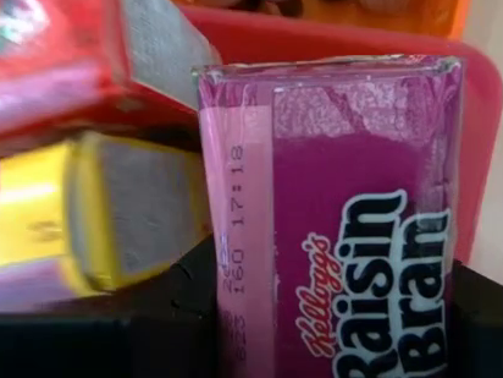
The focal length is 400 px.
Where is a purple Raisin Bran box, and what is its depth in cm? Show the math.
Pixel: (331, 133)
Edge pixels: (214, 219), (453, 215)
Size in the image = √((453 − 214)² + (219 − 215)²) = 239 px
Real size ≈ 3.6 cm
Distance from the camera = focal length × real size ÷ size in the image = 400 × 3.6 ÷ 239 = 6.0 cm
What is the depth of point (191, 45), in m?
0.137
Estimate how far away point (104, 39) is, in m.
0.101
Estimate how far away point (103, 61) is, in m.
0.100
